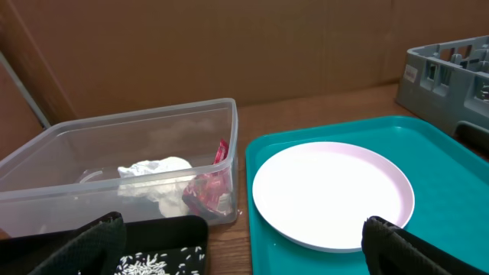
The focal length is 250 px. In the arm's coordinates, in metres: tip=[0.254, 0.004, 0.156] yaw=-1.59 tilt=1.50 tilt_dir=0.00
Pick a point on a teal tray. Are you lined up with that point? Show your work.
Teal tray: pixel (445, 171)
Going straight down, the gripper lands: below the image
Error right in the image ≈ 0.244 m
Error up in the image ≈ 0.196 m
Image right, in the arm's axes = (cos(yaw), sin(yaw)) = (cos(-1.59), sin(-1.59)) = (-0.019, -1.000)
Image up, in the arm's axes = (-sin(yaw), cos(yaw)) = (1.000, -0.019)
Move = error right × image right + error up × image up = 0.244 × (-0.019, -1.000) + 0.196 × (1.000, -0.019) = (0.191, -0.248) m
Target = tip + move = (0.254, 0.004) + (0.191, -0.248) = (0.445, -0.244) m
Length of the move = √(0.191² + (-0.248)²) = 0.313 m
Lined up (within 0.02 m)? 0.313 ≥ 0.02, so no
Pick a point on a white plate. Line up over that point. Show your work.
White plate: pixel (328, 183)
Going straight down, the gripper lands: below the image
Error right in the image ≈ 0.090 m
Error up in the image ≈ 0.192 m
Image right, in the arm's axes = (cos(yaw), sin(yaw)) = (cos(-1.59), sin(-1.59)) = (-0.019, -1.000)
Image up, in the arm's axes = (-sin(yaw), cos(yaw)) = (1.000, -0.019)
Move = error right × image right + error up × image up = 0.090 × (-0.019, -1.000) + 0.192 × (1.000, -0.019) = (0.190, -0.094) m
Target = tip + move = (0.254, 0.004) + (0.190, -0.094) = (0.444, -0.090) m
Length of the move = √(0.190² + (-0.094)²) = 0.212 m
Lined up before the move (within 0.02 m)? 0.212 ≥ 0.02, so no
